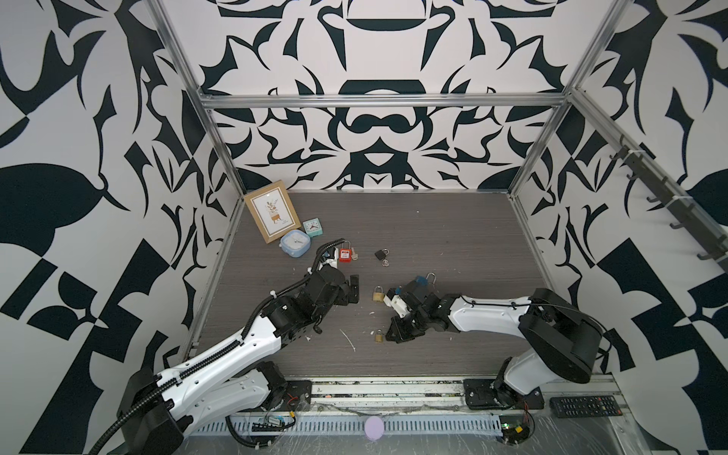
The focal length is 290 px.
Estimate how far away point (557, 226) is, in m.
1.017
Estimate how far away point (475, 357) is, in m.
0.830
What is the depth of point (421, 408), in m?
0.744
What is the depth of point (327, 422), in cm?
72.0
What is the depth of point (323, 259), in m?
0.659
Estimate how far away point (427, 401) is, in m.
0.752
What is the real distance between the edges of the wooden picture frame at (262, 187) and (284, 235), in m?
0.191
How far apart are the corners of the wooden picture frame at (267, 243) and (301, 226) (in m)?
0.138
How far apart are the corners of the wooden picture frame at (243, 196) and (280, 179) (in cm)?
13.9
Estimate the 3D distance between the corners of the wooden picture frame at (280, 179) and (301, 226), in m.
0.190
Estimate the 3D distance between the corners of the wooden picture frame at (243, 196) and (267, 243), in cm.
19.0
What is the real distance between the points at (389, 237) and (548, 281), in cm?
59.4
